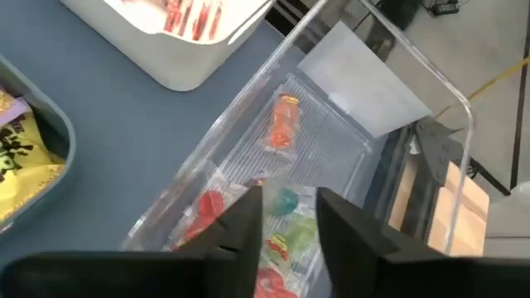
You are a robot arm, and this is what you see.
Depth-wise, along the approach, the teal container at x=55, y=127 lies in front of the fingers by 5.3 centimeters.
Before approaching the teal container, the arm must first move 13.4 centimeters to the left and 1.4 centimeters up.
